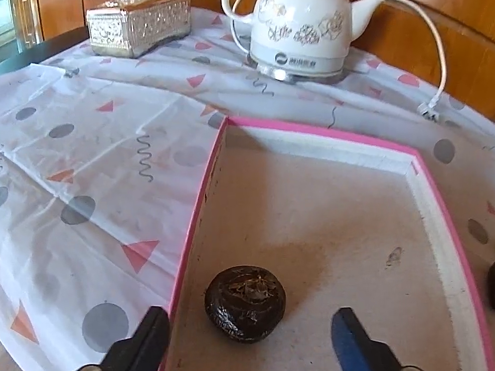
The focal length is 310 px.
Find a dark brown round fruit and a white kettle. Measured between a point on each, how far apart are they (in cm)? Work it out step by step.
Dark brown round fruit: pixel (245, 304), depth ≈ 15.2 cm
White kettle: pixel (299, 26), depth ≈ 33.0 cm
Offset across the image ≈ 30.6 cm
Depth offset = 33.0 - 15.2 = 17.8 cm
Straight-line distance = √(offset across the image² + depth offset²) = √(30.6² + 17.8²) = 35.4 cm
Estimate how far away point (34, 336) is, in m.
0.162
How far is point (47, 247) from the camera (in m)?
0.188
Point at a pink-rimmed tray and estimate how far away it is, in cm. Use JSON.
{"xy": [462, 282], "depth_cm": 17.4}
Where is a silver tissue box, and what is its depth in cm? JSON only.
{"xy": [136, 23], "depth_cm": 38.8}
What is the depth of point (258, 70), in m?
0.406
